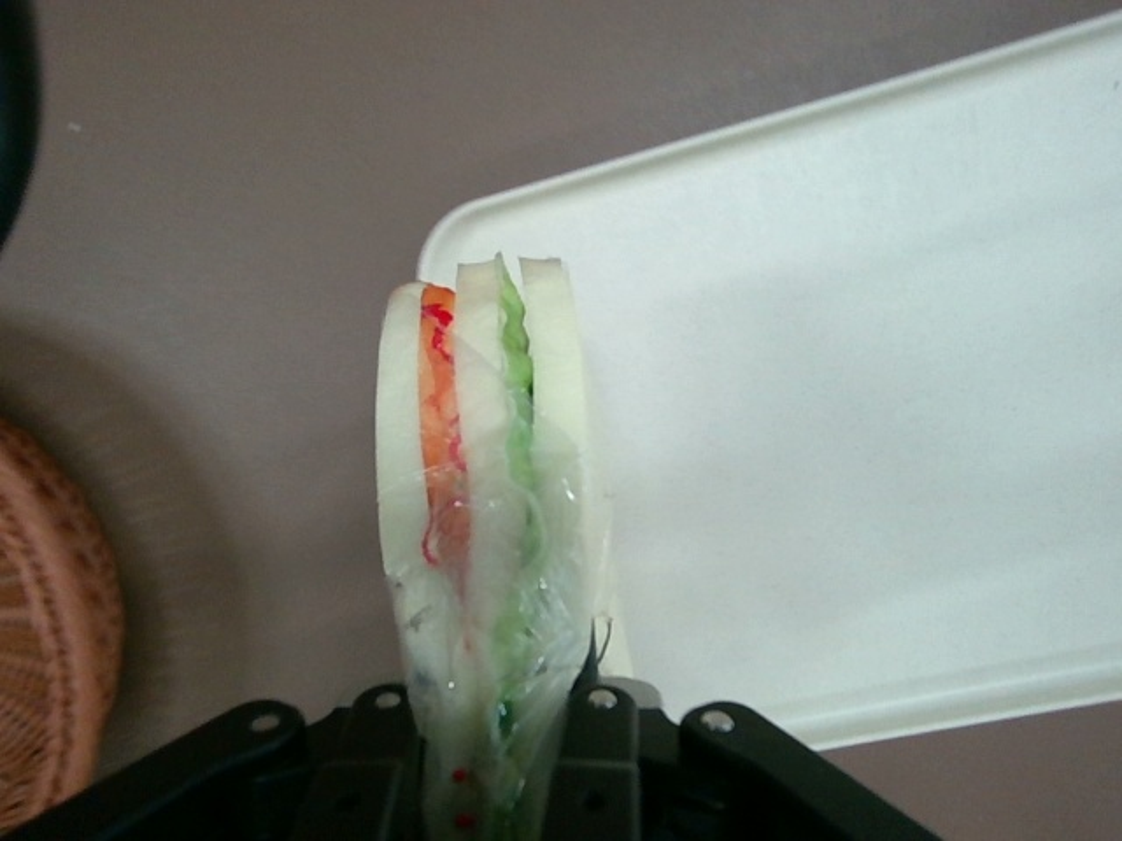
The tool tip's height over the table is 144 mm.
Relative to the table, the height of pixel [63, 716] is 59 mm.
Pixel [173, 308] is 0 mm above the table.
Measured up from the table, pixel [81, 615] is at 56 mm.
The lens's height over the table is 296 mm.
